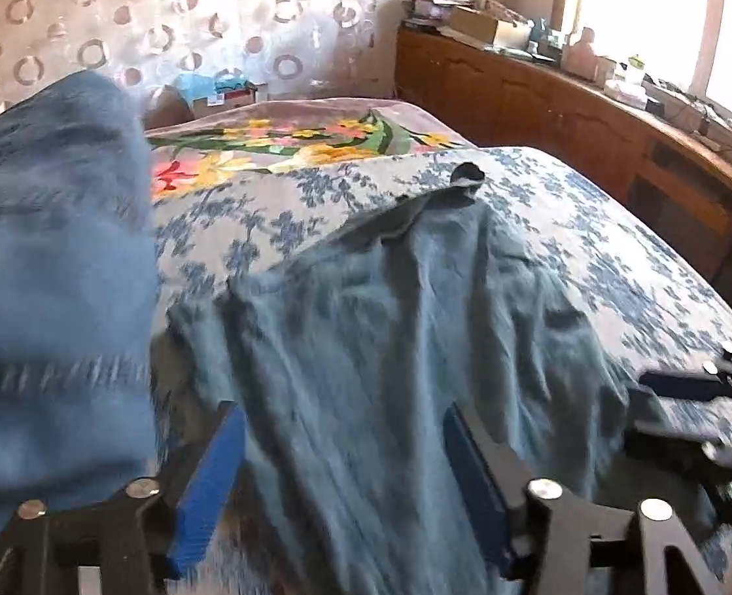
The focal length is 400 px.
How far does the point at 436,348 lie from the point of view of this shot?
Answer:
19.6 cm
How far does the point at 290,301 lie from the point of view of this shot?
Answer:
21.5 cm
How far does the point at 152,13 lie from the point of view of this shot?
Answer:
125.8 cm
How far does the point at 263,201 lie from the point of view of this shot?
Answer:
30.6 cm
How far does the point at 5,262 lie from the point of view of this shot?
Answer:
10.4 cm
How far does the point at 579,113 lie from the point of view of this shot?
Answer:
119.9 cm
